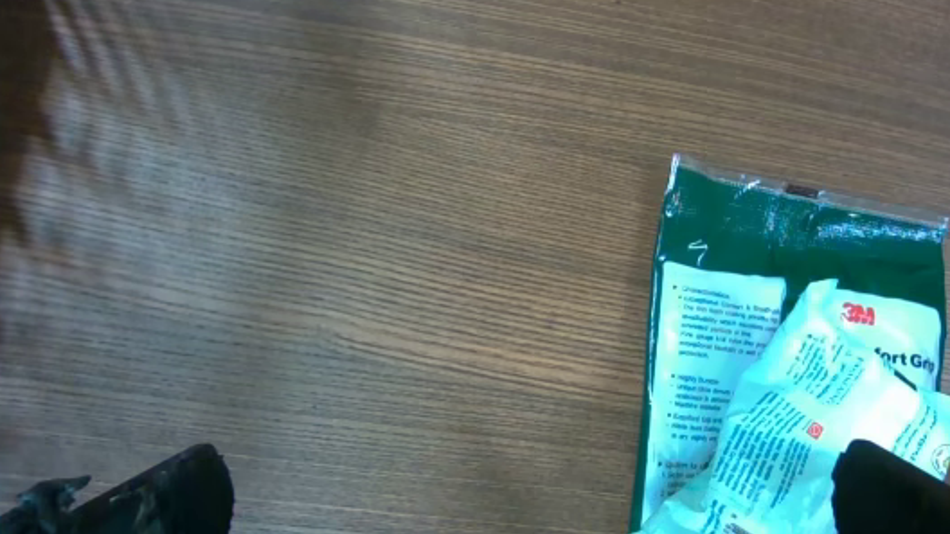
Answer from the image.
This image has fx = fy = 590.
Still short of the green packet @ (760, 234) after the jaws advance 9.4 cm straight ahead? yes
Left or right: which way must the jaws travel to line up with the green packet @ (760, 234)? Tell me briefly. My answer: right.
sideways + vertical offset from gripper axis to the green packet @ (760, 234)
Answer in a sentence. It's 9.6 cm to the right and 2.4 cm down in the gripper's frame.
